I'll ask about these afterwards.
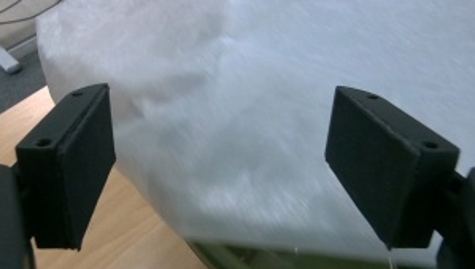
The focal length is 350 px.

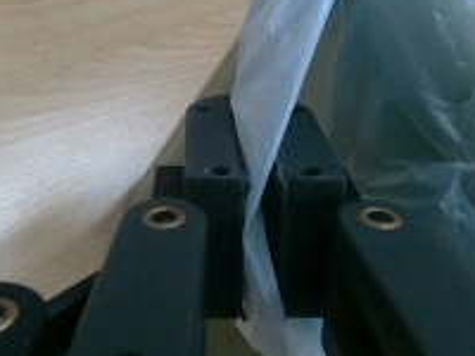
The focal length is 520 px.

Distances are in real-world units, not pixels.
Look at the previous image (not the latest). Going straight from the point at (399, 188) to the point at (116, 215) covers 0.329 m.
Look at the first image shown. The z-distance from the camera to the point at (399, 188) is 0.082 m.
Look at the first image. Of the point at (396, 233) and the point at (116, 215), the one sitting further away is the point at (116, 215).
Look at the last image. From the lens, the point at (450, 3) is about 0.123 m away.
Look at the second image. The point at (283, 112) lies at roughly 0.094 m from the camera.
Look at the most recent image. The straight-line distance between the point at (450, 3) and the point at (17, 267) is 0.192 m.
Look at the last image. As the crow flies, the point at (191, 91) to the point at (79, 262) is 0.133 m.
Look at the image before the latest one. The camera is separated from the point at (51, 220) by 0.076 m.
